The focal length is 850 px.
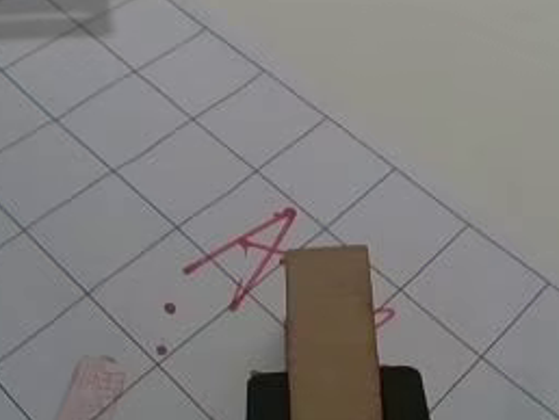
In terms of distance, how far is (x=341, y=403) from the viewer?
0.541 ft

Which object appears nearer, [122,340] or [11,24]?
[122,340]

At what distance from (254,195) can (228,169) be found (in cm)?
1.1

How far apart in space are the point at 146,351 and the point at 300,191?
0.058 metres

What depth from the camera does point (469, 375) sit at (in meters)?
0.207

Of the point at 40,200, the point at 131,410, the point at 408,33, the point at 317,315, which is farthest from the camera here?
the point at 408,33

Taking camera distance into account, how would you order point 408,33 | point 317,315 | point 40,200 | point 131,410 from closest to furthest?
point 317,315, point 131,410, point 40,200, point 408,33

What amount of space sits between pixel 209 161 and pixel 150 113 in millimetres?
23

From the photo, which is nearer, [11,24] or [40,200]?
[40,200]

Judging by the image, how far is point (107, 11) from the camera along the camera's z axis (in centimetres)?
26.1

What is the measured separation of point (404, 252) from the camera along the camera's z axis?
222 millimetres

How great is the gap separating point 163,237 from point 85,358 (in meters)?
0.036

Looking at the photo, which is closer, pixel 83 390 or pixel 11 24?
pixel 83 390

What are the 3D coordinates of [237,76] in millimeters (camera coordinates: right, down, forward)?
(-12, -39, 248)

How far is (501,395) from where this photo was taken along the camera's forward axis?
204mm

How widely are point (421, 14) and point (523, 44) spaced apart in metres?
0.032

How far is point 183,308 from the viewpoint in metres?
0.214

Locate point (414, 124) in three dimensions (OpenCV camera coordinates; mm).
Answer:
(39, -24, 240)

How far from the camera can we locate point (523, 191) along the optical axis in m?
0.230

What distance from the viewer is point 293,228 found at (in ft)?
0.738

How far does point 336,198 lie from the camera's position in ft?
0.752

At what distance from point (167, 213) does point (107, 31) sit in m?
0.066

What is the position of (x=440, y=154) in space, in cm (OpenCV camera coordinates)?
(4.5, -1.5, 23.5)
